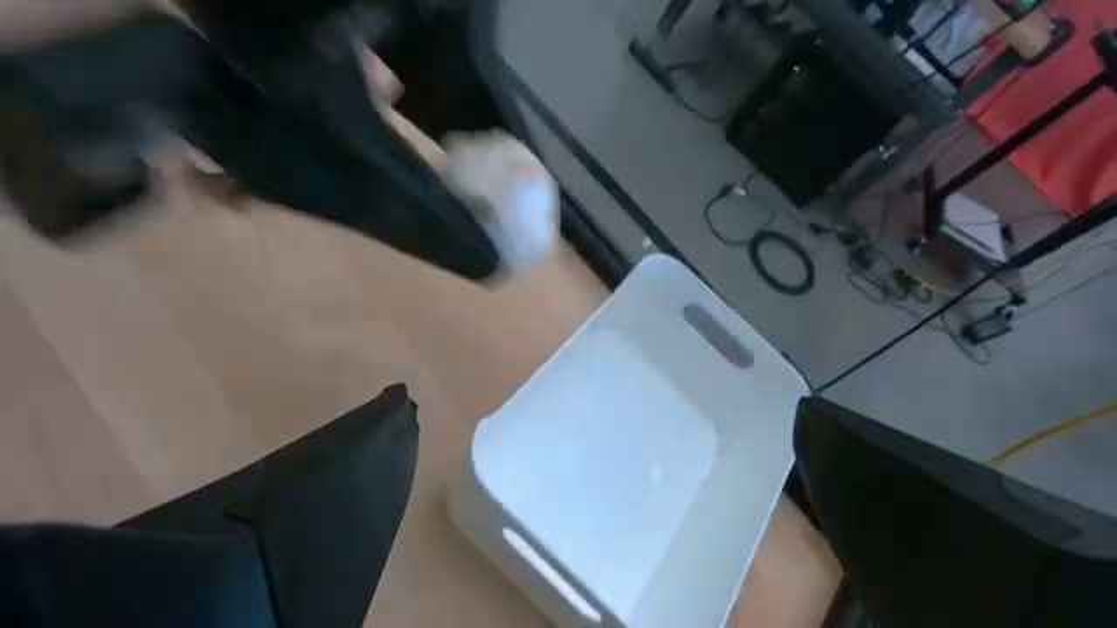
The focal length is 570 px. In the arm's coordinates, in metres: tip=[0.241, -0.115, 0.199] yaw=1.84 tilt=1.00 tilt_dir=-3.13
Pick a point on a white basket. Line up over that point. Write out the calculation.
White basket: pixel (615, 494)
Going straight down, the gripper lands at: (425, 584)
Offset right in the picture ≈ 0.108 m
Offset up in the picture ≈ 0.056 m
Picture right, in the arm's axes = (cos(yaw), sin(yaw)) = (cos(1.84), sin(1.84)) = (-0.266, 0.964)
Picture up, in the arm's axes = (-sin(yaw), cos(yaw)) = (-0.964, -0.266)
Move = offset right · picture right + offset up · picture up = 0.108 · (-0.266, 0.964) + 0.056 · (-0.964, -0.266) = (-0.083, 0.089) m
New position = tip + move = (0.241, -0.115) + (-0.083, 0.089) = (0.158, -0.026) m
Length of the move = √((-0.083)² + 0.089²) = 0.122 m
Already lined up (within 0.02 m)? 0.122 ≥ 0.02, so no
